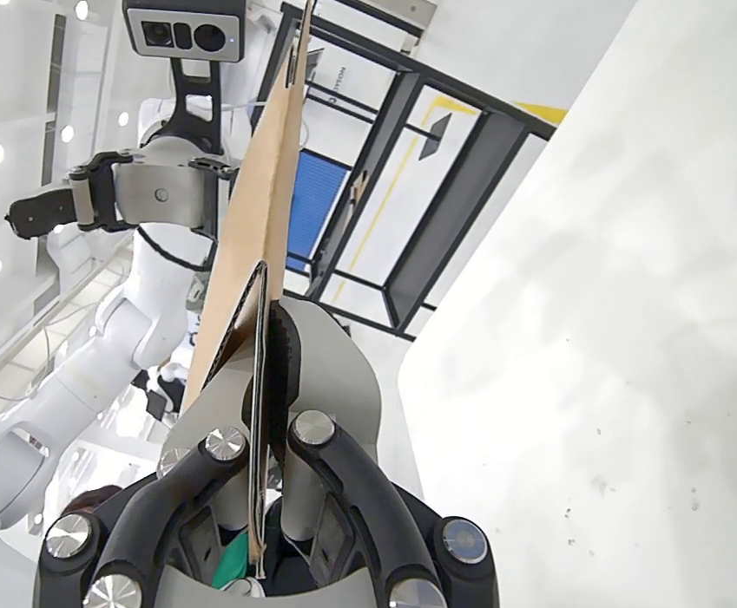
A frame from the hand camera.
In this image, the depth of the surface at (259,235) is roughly 0.110 metres.
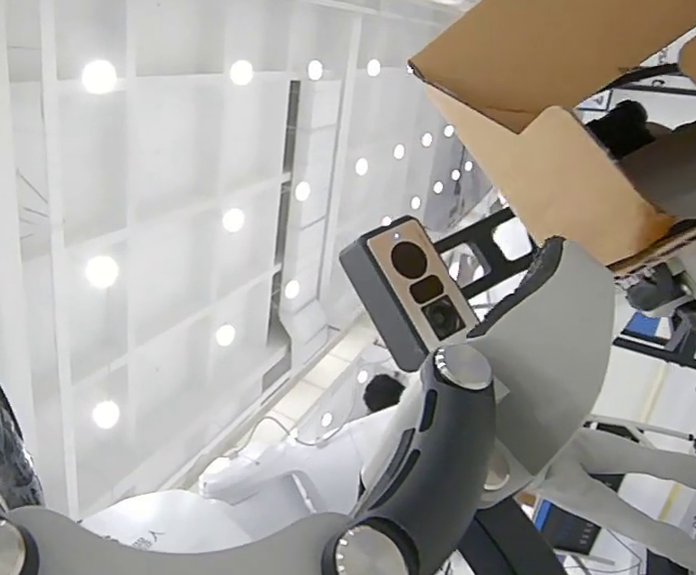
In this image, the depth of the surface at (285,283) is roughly 6.117 metres.
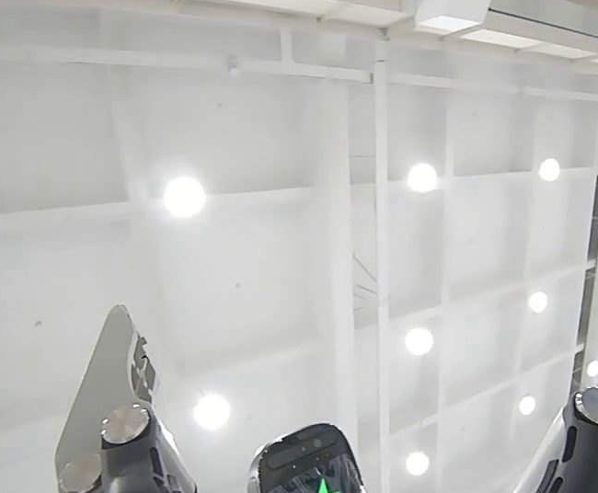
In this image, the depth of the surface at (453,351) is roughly 4.191 metres.
